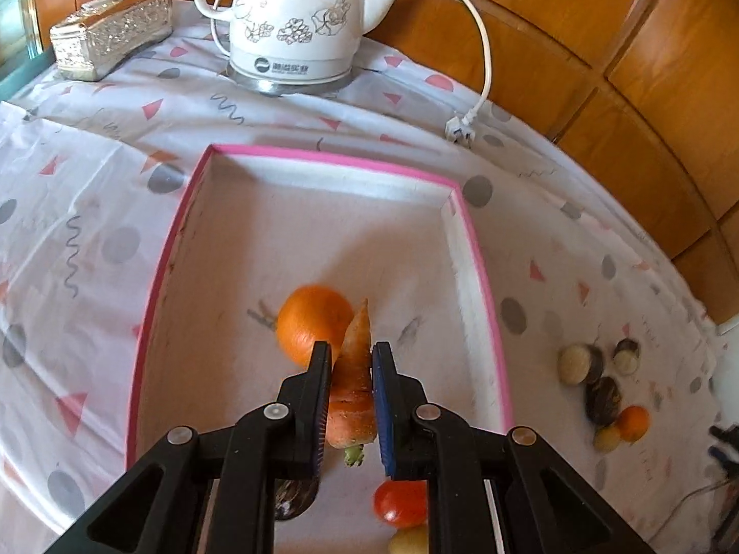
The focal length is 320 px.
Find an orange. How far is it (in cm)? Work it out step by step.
Location: (313, 314)
Opposite edges: (297, 363), (326, 287)
Size in pixels = sqrt((326 - 297)**2 + (363 - 287)**2) = 81 px
Actual size ~ 3.9 cm
Depth = focal length * actual size / size in pixels = 320 * 3.9 / 81 = 15.4 cm
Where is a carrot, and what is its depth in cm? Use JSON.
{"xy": [350, 422], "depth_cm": 9.7}
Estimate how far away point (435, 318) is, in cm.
19.6
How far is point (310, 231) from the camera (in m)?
0.21
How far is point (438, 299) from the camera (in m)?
0.20
